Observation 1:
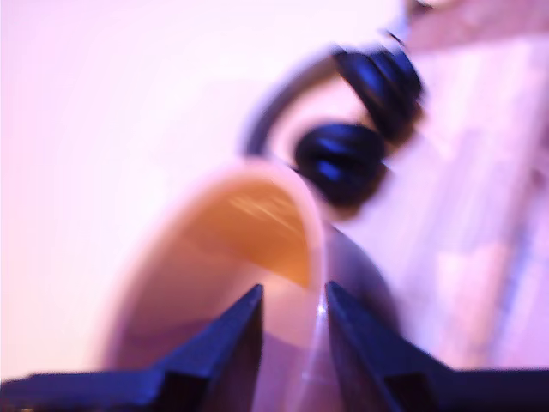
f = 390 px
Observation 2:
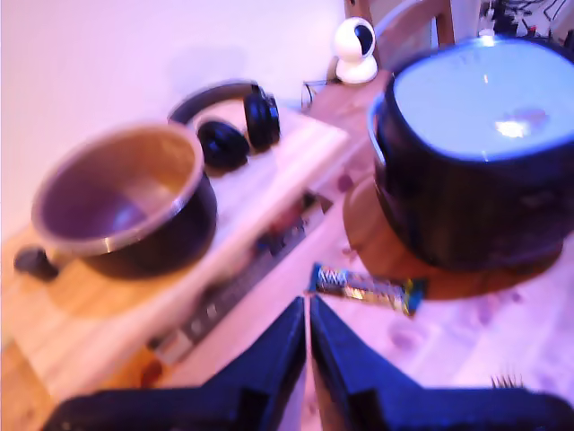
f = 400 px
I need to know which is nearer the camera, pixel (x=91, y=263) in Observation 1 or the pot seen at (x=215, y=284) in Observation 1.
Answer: The pot seen at (x=215, y=284) in Observation 1
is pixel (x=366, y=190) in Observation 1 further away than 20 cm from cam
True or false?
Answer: True
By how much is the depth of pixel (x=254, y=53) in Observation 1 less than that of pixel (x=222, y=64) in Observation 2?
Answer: 19.4 cm
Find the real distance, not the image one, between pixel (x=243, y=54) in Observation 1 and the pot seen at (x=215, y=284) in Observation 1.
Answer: 28.2 cm
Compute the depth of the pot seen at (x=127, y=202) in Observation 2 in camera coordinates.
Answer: 47.3 cm
